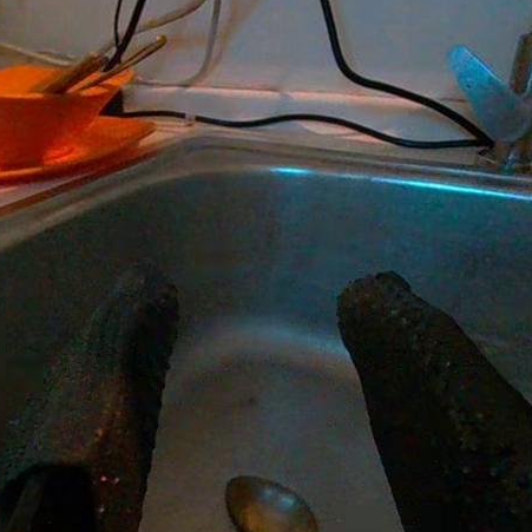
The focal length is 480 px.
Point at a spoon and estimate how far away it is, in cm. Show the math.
Pixel: (269, 511)
Edges: (227, 508), (310, 508)
Span in the image = 310 - 227 = 83 px
Actual span: about 5.3 cm
Depth = focal length * actual span / span in the image = 480 * 5.3 / 83 = 30.7 cm
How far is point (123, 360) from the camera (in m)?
0.07
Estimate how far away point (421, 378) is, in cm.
7.1
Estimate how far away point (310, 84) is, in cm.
42.9
